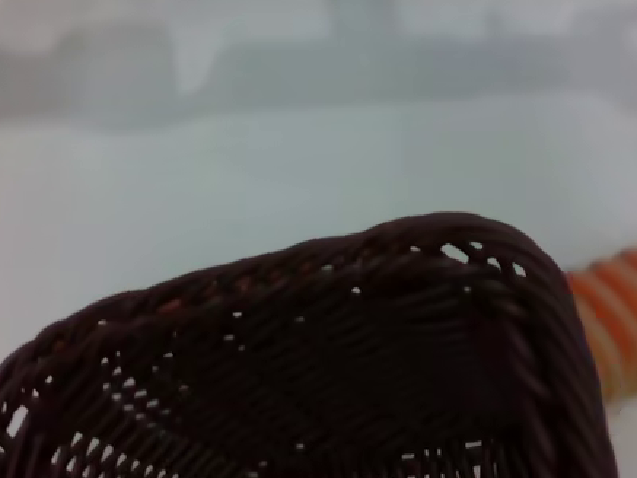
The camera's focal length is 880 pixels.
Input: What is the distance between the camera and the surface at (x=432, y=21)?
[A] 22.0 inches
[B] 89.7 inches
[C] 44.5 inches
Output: A
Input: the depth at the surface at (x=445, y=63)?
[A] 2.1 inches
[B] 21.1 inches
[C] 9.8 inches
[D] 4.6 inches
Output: B
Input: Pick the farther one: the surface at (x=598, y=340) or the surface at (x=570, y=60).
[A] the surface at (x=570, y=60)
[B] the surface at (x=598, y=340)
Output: A
